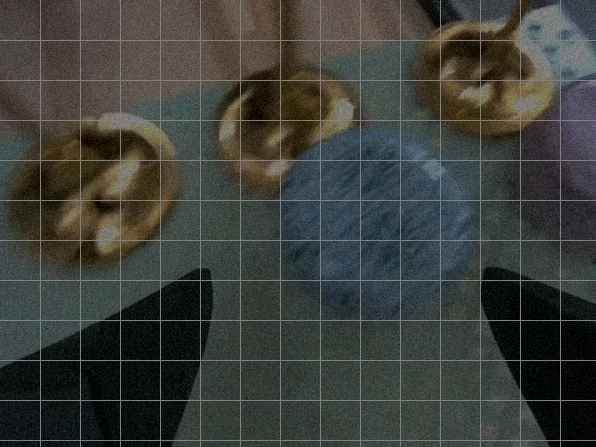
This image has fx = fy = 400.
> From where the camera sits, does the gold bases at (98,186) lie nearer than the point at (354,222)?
no
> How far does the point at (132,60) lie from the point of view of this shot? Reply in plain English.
The point at (132,60) lies at roughly 37.5 centimetres from the camera.
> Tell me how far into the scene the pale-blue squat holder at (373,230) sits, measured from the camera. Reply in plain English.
Measured from the camera, the pale-blue squat holder at (373,230) is 12.2 centimetres away.
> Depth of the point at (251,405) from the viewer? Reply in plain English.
The estimated depth of the point at (251,405) from the camera is 14.0 centimetres.
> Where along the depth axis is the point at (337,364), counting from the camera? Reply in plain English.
In camera coordinates, the point at (337,364) has a depth of 14.4 centimetres.
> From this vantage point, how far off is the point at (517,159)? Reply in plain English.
In camera coordinates, the point at (517,159) has a depth of 15.6 centimetres.
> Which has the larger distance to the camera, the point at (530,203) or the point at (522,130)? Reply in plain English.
Looking at the point at (530,203) and the point at (522,130), the one further back is the point at (522,130).
